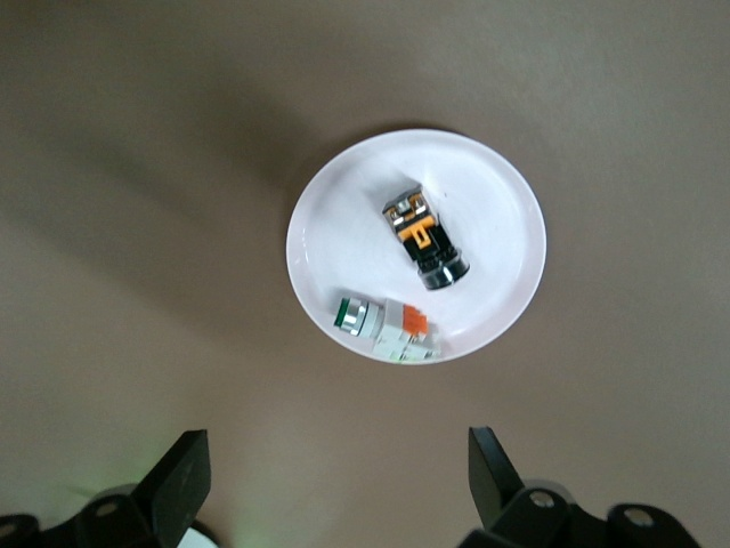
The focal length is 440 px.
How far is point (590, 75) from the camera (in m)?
0.270
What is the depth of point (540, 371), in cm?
37.9
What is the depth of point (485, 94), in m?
0.279
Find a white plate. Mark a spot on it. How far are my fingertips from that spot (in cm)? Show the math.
Where the fingertips would meet: at (338, 436), depth ≈ 16.4 cm
White plate: at (343, 250), depth ≈ 33.1 cm
Ahead = object depth - fingertip depth = 33.1 - 16.4 = 16.7 cm
Right of the fingertips ≈ -0.7 cm
Down from the fingertips ≈ -7.9 cm
Straight-line distance = √(ahead² + right² + down²) = √(16.7² + (-0.7)² + (-7.9)²) = 18.5 cm
